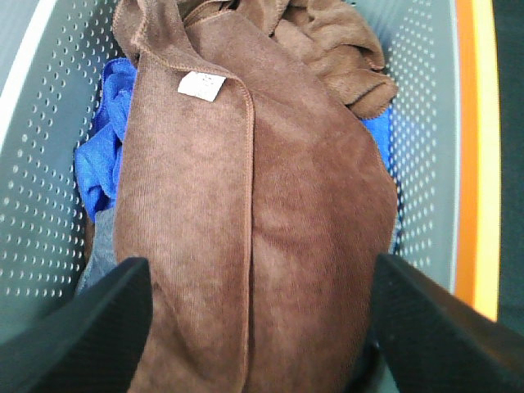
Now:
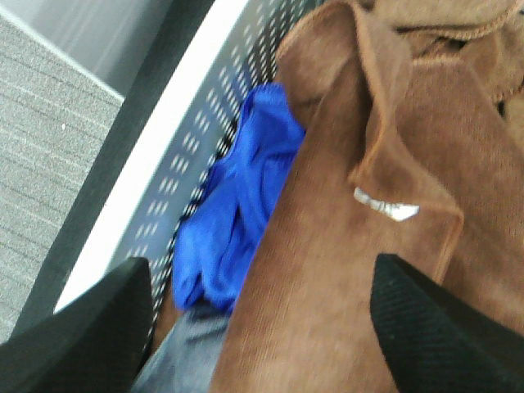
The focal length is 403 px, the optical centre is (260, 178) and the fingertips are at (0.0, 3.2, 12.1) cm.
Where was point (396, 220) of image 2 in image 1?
[214, 104]
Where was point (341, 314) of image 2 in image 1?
[192, 167]
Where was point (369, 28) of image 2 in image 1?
out of view
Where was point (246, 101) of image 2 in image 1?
[105, 70]
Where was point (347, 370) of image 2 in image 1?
[205, 201]
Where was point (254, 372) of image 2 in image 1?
[133, 206]
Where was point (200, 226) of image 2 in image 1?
[89, 149]
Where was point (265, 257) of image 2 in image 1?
[128, 140]
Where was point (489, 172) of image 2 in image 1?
[270, 68]
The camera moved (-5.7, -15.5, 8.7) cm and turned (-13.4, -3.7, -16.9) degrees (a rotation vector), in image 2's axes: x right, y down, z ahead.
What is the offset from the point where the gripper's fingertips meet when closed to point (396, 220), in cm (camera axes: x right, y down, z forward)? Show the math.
In image 1: (214, 104)
Lens distortion: small
Without the rotation = (214, 104) rotated by (13.4, 3.7, 16.9) degrees = (277, -5)
Shift in y = -5 − 220 = -225 px
Pixels from centre = -5 − 178 = -183 px
Depth = (focal length × move down − pixels from centre × move ahead) ÷ shift = (403 × (-15.5) − (-183) × 8.7) ÷ (-225) = (-6246.5 − (-1592.1)) ÷ (-225) = -4654.4 ÷ (-225) = 20.7 cm
Right of the camera = (x − centre x) × depth ÷ focal length = (396 − 260) × 20.7 ÷ 403 = 7.0 cm
Down from the camera = (y − centre y) × depth ÷ focal length = (220 − 178) × 20.7 ÷ 403 = 2.2 cm
From the fingertips = (right, down, depth) − fingertips = (7.0, 2.2, 20.7) − (0.0, 3.2, 12.1) = (7.0, -1.0, 8.6) cm
Would closing now pinch that exact spot? no
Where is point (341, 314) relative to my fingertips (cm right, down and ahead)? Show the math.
In image 1: (192, 167)
Lens distortion: small
Without the rotation = (192, 167) rotated by (13.4, 3.7, 16.9) degrees = (237, 56)
Shift in y = 56 − 314 = -258 px
Pixels from centre = 56 − 178 = -122 px
Depth = (focal length × move down − pixels from centre × move ahead) ÷ shift = (403 × (-15.5) − (-122) × 8.7) ÷ (-258) = (-6246.5 − (-1061.4)) ÷ (-258) = -5185.1 ÷ (-258) = 20.1 cm
Right of the camera = (x − centre x) × depth ÷ focal length = (341 − 260) × 20.1 ÷ 403 = 4.0 cm
Down from the camera = (y − centre y) × depth ÷ focal length = (314 − 178) × 20.1 ÷ 403 = 6.8 cm
From the fingertips = (right, down, depth) − fingertips = (4.0, 6.8, 20.1) − (0.0, 3.2, 12.1) = (4.0, 3.6, 8.0) cm
Would closing now pinch that exact spot? no
